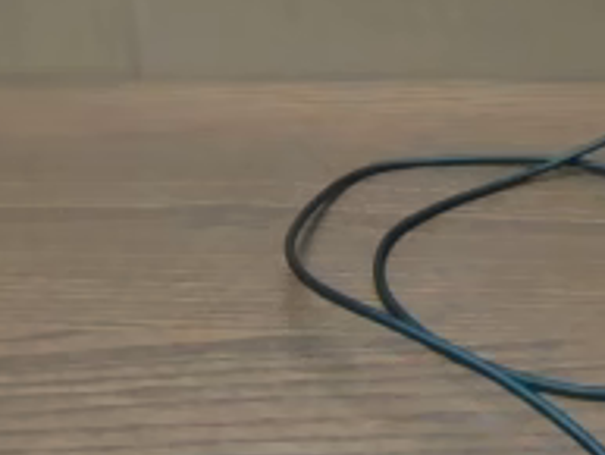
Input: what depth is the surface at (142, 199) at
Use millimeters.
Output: 517 millimeters
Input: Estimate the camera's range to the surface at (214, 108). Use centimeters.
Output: 60.5 centimeters
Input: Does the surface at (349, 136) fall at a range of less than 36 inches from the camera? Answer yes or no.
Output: yes
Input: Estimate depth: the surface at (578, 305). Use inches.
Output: 16.7 inches
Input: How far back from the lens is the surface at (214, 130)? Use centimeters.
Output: 58.0 centimeters
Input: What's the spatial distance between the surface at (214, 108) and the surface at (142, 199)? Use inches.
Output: 4.3 inches
